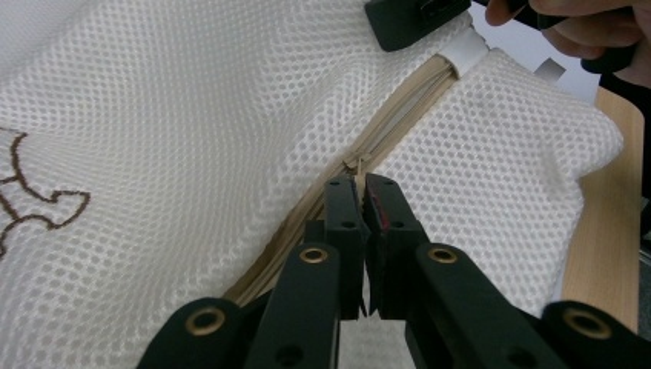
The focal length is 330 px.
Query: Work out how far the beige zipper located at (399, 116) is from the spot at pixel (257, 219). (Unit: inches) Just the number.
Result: 3.0
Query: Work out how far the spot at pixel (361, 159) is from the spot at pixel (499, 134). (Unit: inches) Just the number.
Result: 2.9
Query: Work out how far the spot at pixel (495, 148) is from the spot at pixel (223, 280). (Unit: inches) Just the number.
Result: 5.1
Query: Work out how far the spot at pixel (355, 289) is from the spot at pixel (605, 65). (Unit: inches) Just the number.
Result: 7.0
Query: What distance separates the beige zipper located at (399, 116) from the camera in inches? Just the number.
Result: 5.8
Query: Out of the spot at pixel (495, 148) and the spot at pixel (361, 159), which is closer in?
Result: spot at pixel (361, 159)
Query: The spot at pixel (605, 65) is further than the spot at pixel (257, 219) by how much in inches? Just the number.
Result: 1.4
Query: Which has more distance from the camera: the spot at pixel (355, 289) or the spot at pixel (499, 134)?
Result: spot at pixel (499, 134)
